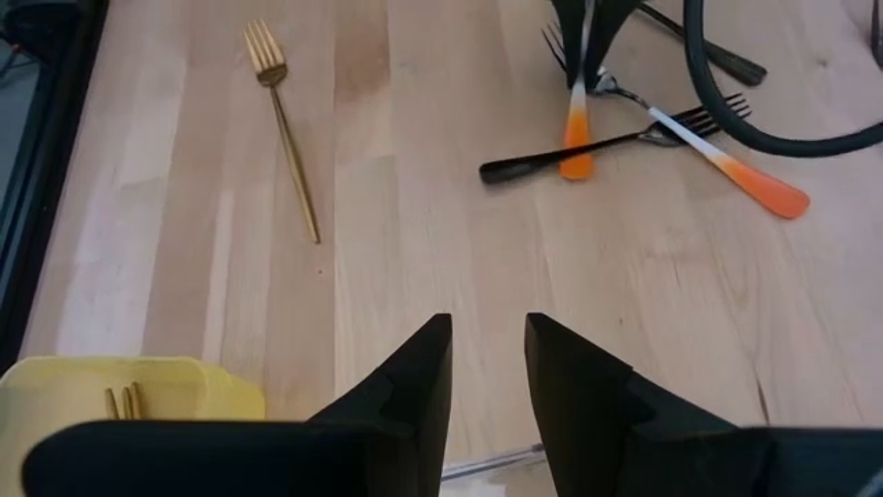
- What left-right and up-down translation of the end effector aligns it with the gold fork, leaving depth alone? No need to be exact. Use a full sentence.
- In the plane at right angles to the fingers, the tool must move to align with the gold fork by 16 centimetres to the left and 8 centimetres up.
- How far to go forward till I'm level with the gold fork? No need to be exact. Use a full sentence.
- In the pointing direction, the distance still to close between the jaws and the gold fork is 32 centimetres.
